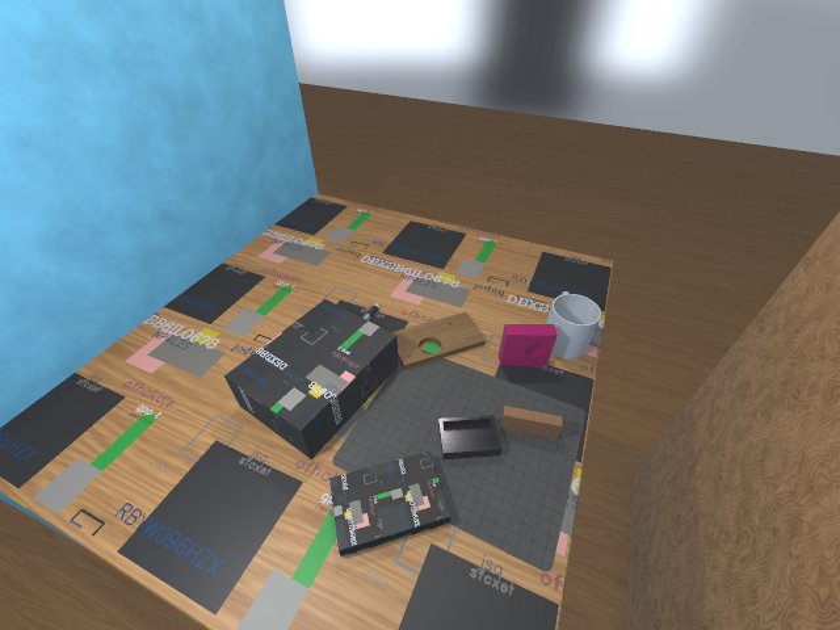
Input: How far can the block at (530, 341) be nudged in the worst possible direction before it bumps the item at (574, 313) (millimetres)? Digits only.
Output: 16
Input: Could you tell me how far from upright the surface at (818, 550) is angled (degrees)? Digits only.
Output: 0
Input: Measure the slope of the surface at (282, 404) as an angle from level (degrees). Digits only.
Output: 0
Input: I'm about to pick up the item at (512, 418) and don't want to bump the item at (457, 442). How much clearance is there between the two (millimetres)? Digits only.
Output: 10
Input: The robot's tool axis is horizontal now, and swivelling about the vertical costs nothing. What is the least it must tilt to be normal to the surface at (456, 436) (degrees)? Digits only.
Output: 90
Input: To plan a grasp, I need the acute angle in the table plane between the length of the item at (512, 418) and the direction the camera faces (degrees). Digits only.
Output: 77
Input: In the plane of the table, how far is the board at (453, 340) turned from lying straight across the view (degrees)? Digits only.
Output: 22
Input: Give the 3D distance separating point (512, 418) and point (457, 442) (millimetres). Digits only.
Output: 94
